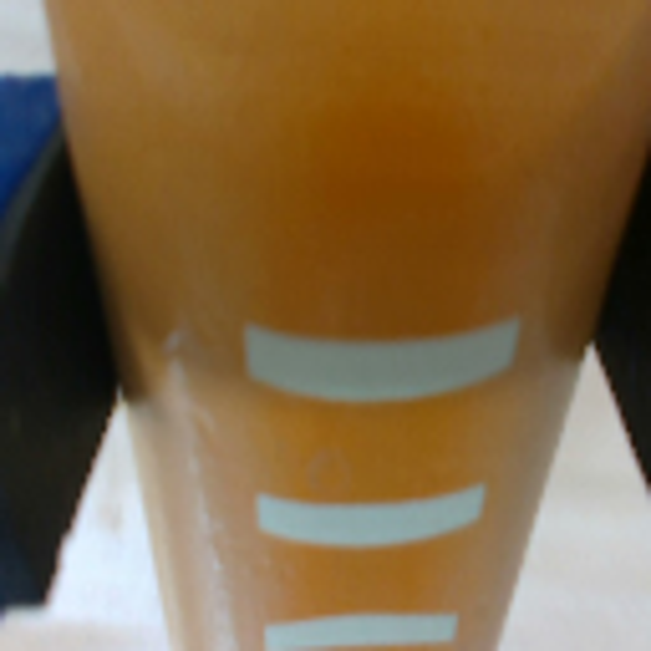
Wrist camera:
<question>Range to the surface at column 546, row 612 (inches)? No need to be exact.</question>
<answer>8</answer>
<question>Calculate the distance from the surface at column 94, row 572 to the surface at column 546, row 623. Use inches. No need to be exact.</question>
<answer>5</answer>
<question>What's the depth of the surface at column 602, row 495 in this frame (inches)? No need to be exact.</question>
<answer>6</answer>
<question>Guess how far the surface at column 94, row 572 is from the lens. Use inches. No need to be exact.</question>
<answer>7</answer>
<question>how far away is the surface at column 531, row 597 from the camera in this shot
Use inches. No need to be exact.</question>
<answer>7</answer>
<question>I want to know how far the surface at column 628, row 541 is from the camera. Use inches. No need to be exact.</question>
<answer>7</answer>
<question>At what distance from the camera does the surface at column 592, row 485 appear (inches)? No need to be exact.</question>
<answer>6</answer>
